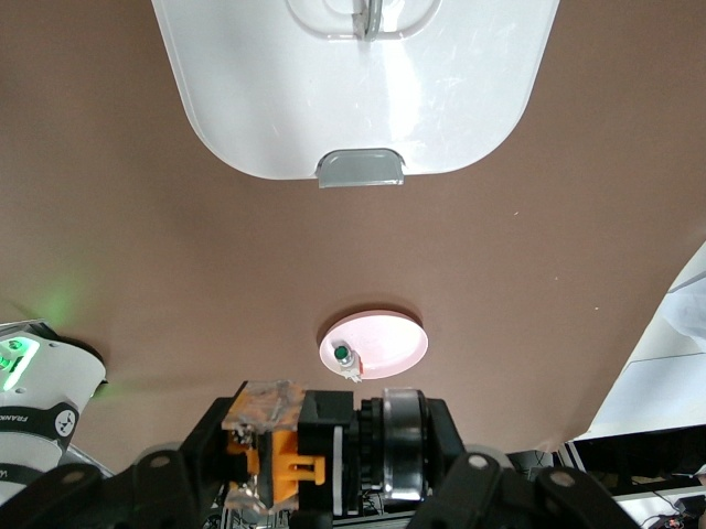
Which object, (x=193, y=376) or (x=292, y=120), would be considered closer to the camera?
(x=292, y=120)

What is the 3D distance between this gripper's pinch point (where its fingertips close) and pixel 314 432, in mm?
38

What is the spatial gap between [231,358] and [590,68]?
656 millimetres

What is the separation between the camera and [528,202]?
0.55 m

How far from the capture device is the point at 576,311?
0.72 m

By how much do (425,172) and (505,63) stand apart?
0.09m

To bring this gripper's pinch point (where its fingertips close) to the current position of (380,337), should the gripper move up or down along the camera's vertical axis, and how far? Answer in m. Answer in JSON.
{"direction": "down", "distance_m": 0.051}

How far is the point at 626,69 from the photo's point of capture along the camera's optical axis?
437 millimetres

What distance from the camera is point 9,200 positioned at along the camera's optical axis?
1.590ft

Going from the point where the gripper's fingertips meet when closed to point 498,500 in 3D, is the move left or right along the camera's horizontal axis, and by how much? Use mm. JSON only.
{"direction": "right", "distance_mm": 45}

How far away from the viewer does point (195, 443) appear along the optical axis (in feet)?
0.40

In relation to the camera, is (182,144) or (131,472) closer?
(131,472)

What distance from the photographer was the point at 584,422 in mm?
1045

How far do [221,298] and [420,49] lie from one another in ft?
1.55

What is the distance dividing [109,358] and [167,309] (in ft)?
0.58

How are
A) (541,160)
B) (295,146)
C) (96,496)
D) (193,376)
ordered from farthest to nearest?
(193,376)
(541,160)
(295,146)
(96,496)

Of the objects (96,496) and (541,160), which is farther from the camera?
(541,160)

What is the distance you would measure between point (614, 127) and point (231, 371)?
68.5 cm

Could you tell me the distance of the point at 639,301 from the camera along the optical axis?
71.7cm

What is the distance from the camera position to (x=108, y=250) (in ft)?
1.80

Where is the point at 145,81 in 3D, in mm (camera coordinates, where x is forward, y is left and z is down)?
(406, 202, -180)

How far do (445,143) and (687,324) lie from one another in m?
0.70

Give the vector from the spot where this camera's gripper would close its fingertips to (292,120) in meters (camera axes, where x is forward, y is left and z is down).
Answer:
(0.120, 0.032, -0.161)

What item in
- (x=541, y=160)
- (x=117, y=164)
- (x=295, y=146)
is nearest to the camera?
(x=295, y=146)

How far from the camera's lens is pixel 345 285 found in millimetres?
631

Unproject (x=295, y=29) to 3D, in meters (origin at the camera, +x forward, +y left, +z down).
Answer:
(0.246, 0.036, -0.139)

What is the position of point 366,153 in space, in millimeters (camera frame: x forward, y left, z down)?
(305, -7, -83)
